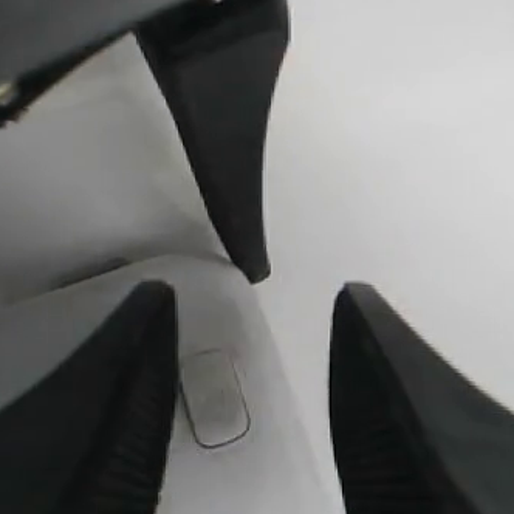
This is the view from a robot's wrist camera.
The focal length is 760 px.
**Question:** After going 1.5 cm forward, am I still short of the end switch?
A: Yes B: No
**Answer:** A

